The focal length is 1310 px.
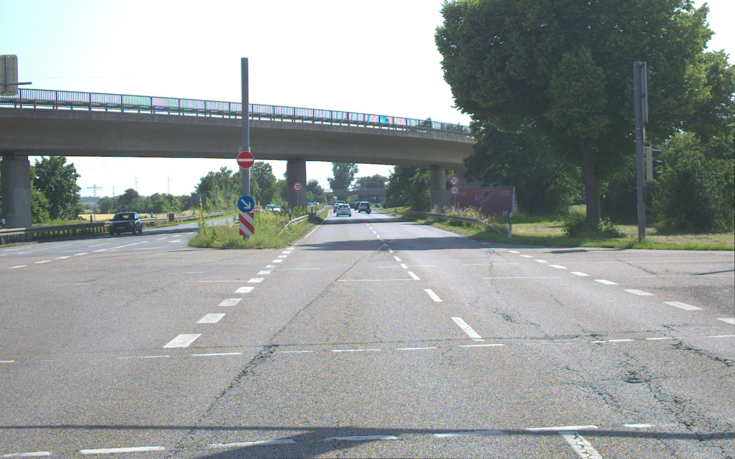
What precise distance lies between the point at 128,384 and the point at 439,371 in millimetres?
2821

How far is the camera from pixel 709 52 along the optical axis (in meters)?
56.8

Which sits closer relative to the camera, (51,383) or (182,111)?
(51,383)

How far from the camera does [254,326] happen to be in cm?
1633

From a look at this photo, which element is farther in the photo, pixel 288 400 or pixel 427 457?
pixel 288 400

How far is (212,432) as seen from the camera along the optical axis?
8.70 meters

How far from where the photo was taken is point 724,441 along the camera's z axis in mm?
8572

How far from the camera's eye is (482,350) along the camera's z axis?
44.5ft

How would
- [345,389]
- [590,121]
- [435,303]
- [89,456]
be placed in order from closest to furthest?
[89,456], [345,389], [435,303], [590,121]

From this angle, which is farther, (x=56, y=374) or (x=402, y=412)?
(x=56, y=374)

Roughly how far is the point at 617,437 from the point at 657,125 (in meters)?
44.9

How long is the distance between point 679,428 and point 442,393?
2163mm

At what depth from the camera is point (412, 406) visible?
982cm

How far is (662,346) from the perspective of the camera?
13996 millimetres

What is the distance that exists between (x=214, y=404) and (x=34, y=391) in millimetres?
1755

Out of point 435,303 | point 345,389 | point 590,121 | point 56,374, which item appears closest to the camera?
point 345,389

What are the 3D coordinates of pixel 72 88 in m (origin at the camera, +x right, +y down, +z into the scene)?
(-15.71, -7.27, 70.46)

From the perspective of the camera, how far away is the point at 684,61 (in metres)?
53.6

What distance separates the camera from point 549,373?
466 inches

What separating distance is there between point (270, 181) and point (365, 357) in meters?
31.8

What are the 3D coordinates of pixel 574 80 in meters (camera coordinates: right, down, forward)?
(8.19, -5.63, 51.41)

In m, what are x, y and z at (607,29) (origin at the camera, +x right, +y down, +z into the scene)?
(9.87, -7.91, 53.38)

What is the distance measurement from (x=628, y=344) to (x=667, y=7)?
39.9 m
